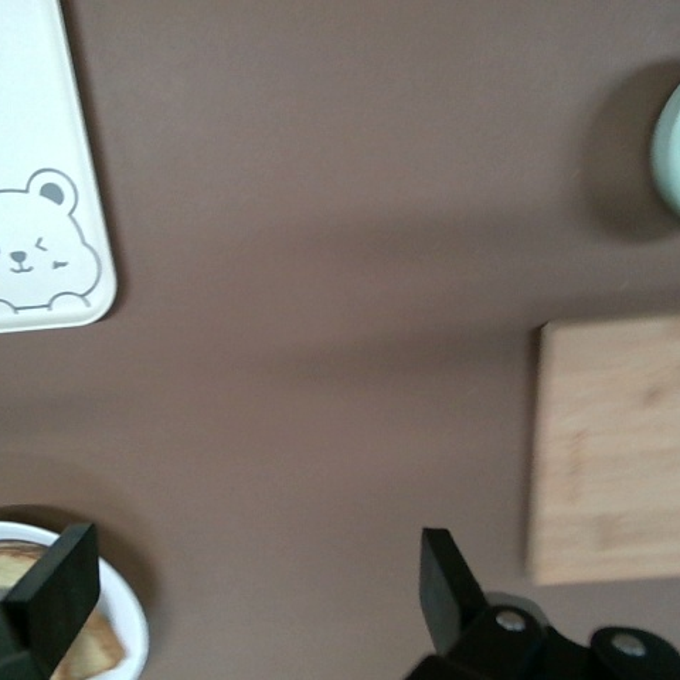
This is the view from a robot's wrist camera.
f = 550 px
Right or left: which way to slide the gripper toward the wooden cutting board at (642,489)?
right
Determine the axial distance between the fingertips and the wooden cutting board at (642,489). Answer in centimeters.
27.2 centimeters
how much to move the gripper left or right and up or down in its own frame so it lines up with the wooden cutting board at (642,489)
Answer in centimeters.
29.5 centimeters right, then 9.4 centimeters down
